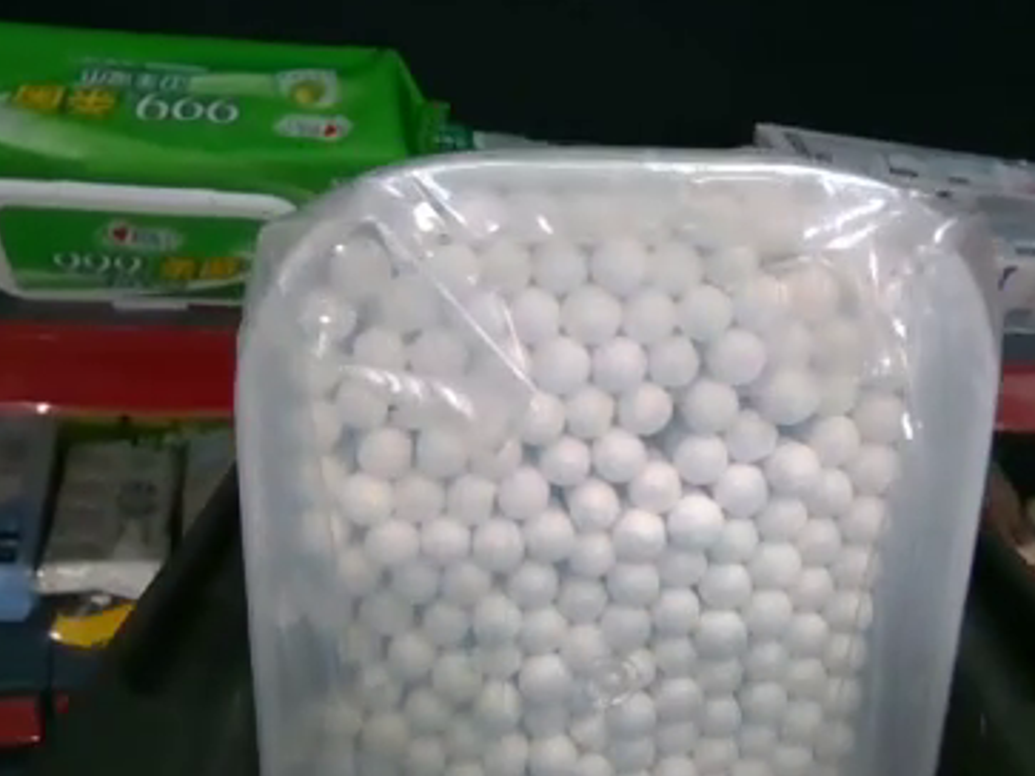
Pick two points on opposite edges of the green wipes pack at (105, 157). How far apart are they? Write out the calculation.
Actual span ~ 9.6 cm
Edge pixels: (94, 297), (116, 36)
Span in pixels = sqrt((116 - 94)**2 + (297 - 36)**2) = 262 px
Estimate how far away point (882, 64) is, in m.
0.666
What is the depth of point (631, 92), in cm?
62.7
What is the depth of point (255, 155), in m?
0.328
